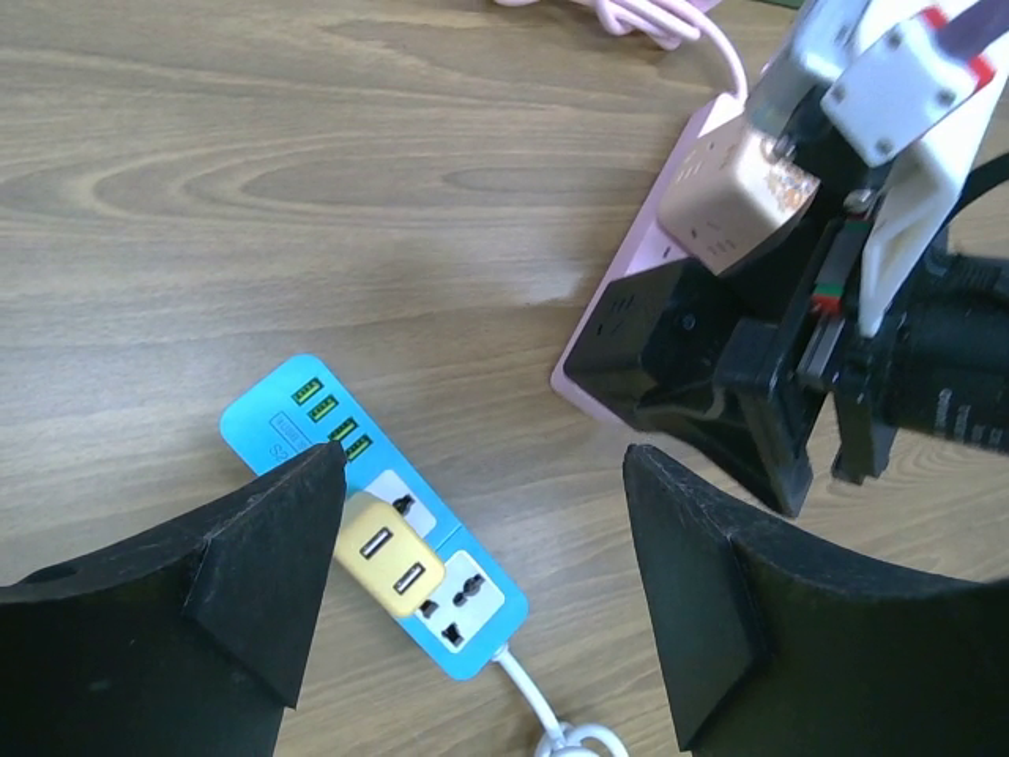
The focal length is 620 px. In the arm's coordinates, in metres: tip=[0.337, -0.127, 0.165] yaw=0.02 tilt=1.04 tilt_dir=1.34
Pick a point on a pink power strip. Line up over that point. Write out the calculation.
Pink power strip: pixel (647, 248)
Where the gripper would land: (383, 453)
Gap right in the image ≈ 0.140 m
Gap up in the image ≈ 0.108 m
Image right, in the arm's axes = (cos(yaw), sin(yaw)) = (cos(0.02), sin(0.02)) = (1.000, 0.020)
Image up, in the arm's axes = (-sin(yaw), cos(yaw)) = (-0.020, 1.000)
Move = gap right × image right + gap up × image up = 0.140 × (1.000, 0.020) + 0.108 × (-0.020, 1.000) = (0.138, 0.111) m
Goal = tip + move = (0.337, -0.127) + (0.138, 0.111) = (0.475, -0.016) m
Length of the move = √(0.138² + 0.111²) = 0.177 m
Lined up before the move (within 0.02 m)? 0.177 ≥ 0.02, so no
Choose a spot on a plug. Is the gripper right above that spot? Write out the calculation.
Plug: pixel (380, 551)
Where the gripper would land: (383, 453)
Gap right in the image ≈ -0.010 m
Gap up in the image ≈ -0.034 m
Image right, in the arm's axes = (cos(yaw), sin(yaw)) = (cos(0.02), sin(0.02)) = (1.000, 0.020)
Image up, in the arm's axes = (-sin(yaw), cos(yaw)) = (-0.020, 1.000)
Move = gap right × image right + gap up × image up = -0.010 × (1.000, 0.020) + (-0.034) × (-0.020, 1.000) = (-0.009, -0.034) m
Goal = tip + move = (0.337, -0.127) + (-0.009, -0.034) = (0.328, -0.161) m
Length of the move = √((-0.009)² + (-0.034)²) = 0.035 m
Lined up (within 0.02 m)? 0.035 ≥ 0.02, so no
